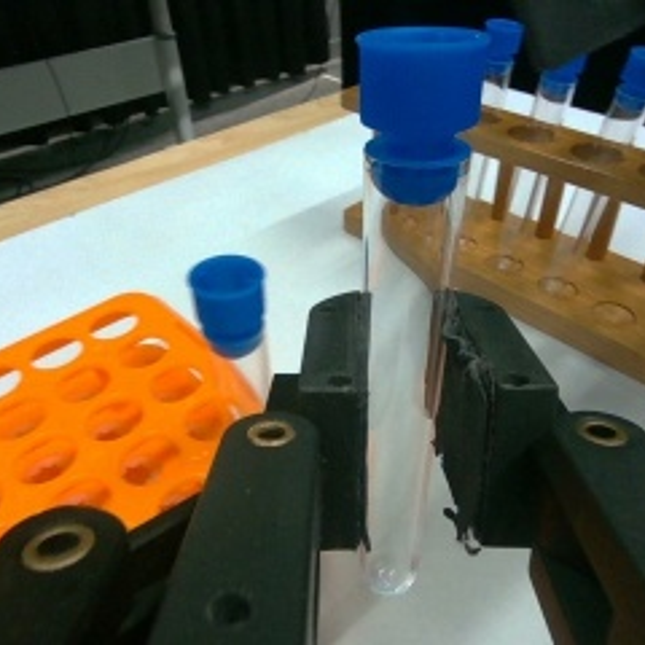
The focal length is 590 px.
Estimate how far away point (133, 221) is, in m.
0.379
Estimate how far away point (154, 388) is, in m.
0.196
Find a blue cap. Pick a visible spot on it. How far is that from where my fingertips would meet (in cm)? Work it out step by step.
Where the fingertips would meet: at (396, 362), depth ~ 11.4 cm
Blue cap: at (227, 278), depth ~ 12.6 cm
Ahead = object depth - fingertip depth = 12.6 - 11.4 = 1.2 cm
Right of the fingertips ~ -3.5 cm
Down from the fingertips ~ -1.7 cm
Distance = sqrt(ahead**2 + right**2 + down**2) = sqrt(1.2**2 + (-3.5)**2 + (-1.7)**2) = 4.1 cm
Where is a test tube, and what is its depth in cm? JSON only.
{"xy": [420, 60], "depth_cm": 5.6}
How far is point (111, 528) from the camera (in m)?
0.062
